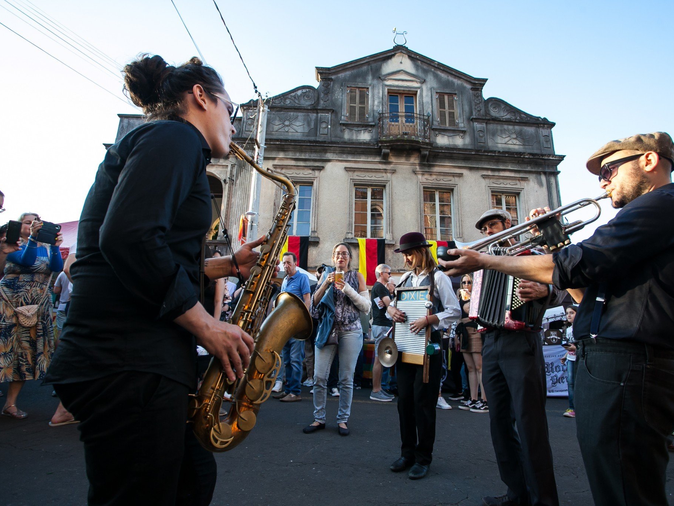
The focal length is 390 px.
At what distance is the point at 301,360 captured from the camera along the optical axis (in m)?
7.19

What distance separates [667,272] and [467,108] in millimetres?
17082

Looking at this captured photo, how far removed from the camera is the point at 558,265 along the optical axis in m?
2.04

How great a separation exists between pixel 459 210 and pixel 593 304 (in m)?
13.9

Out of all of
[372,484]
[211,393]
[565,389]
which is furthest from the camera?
[565,389]

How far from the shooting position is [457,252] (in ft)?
7.79

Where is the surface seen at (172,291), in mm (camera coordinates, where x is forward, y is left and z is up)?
(1349, 553, -131)

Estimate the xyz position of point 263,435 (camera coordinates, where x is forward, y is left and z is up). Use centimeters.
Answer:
(470, 87, -216)

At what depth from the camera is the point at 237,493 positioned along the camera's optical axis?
10.4 feet

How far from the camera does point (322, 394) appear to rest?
5.17m

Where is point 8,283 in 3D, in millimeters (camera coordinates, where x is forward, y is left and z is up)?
(5027, 4079, -377)

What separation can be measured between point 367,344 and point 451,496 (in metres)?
6.32

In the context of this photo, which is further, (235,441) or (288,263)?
(288,263)

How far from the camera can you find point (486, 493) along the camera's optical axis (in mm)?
3291

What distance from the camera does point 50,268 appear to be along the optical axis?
5.17 metres

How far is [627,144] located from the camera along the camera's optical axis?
2.23 meters

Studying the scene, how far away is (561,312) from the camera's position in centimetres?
895

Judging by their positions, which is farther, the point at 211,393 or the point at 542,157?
the point at 542,157

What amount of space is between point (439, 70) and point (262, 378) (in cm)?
1847

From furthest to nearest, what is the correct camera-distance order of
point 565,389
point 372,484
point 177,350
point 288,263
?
point 565,389, point 288,263, point 372,484, point 177,350

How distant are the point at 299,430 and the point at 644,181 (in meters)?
4.46

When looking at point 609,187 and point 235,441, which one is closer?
point 235,441

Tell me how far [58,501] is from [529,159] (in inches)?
685
